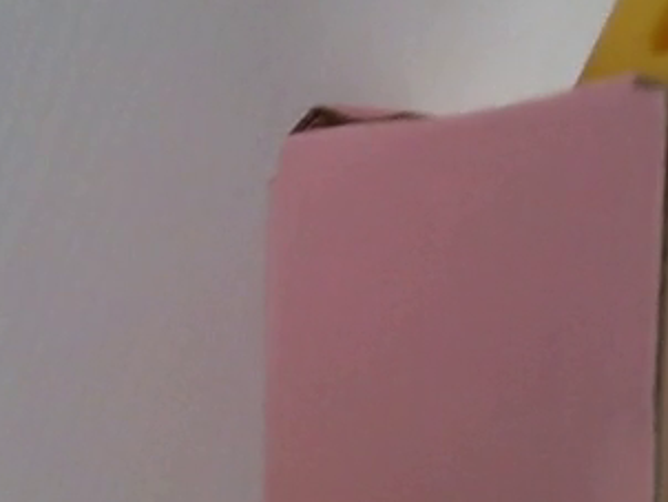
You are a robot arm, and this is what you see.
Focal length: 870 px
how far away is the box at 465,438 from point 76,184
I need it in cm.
12.6 cm

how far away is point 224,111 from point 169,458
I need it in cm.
7.3 cm

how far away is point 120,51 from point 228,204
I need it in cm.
3.8 cm

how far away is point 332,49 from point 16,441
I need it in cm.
10.4 cm

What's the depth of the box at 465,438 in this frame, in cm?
7.5 cm

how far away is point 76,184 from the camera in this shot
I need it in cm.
17.9 cm

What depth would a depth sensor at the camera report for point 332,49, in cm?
18.3 cm

